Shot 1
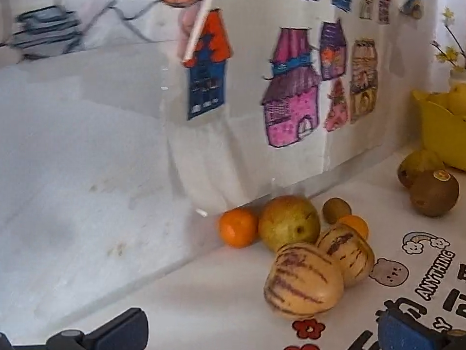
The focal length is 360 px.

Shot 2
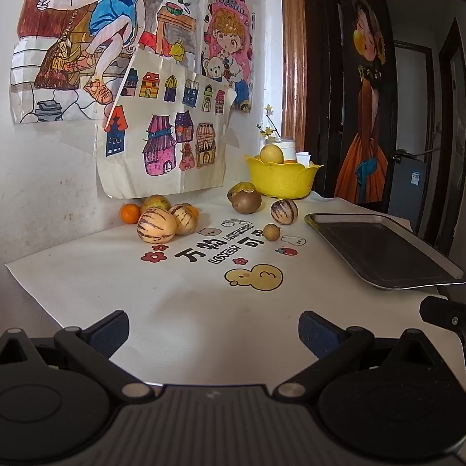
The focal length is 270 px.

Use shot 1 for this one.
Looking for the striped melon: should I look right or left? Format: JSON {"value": "right"}
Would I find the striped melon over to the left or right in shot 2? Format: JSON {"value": "left"}
